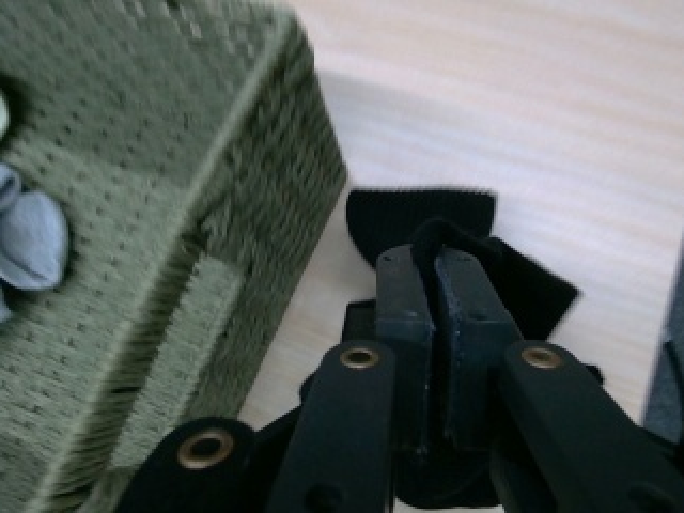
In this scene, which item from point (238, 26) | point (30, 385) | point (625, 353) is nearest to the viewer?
point (238, 26)

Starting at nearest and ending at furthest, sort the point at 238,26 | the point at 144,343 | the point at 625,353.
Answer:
the point at 144,343, the point at 238,26, the point at 625,353

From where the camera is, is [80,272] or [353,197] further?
[80,272]

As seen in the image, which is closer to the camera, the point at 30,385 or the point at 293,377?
the point at 293,377

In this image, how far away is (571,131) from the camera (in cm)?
25.9

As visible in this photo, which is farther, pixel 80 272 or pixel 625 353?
pixel 80 272

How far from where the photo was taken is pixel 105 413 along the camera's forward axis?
0.15 meters

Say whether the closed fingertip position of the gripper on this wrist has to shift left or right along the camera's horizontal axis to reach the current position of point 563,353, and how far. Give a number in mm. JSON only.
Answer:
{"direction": "right", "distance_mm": 17}

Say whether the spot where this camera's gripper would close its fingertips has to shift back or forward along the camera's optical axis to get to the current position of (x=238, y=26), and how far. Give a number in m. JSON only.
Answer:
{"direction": "forward", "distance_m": 0.072}

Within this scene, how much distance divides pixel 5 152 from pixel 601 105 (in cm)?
37.8

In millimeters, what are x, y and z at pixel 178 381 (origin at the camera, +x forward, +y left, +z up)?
(256, 87, -67)

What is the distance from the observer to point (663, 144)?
24.7 cm

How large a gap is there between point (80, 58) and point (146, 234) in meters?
0.11

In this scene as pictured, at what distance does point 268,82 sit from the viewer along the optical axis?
0.17m

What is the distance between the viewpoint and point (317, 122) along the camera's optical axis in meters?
0.21

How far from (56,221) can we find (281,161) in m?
0.17

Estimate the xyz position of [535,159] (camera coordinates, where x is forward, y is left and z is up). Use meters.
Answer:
(0.260, -0.112, 0.056)

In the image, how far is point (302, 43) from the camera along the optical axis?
0.575 ft

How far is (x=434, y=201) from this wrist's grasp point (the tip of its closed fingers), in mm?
136

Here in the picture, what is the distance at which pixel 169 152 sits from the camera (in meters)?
0.30

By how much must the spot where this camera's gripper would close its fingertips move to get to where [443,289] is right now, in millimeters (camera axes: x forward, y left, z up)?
(-19, -2, 0)

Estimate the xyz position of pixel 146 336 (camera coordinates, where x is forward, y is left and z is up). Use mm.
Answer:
(152, 61, -25)

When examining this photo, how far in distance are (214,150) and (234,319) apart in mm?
78

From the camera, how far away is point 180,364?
25.7cm

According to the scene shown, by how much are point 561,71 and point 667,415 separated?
0.75 meters

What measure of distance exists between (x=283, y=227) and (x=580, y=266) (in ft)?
0.52

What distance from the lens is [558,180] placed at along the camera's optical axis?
0.25m
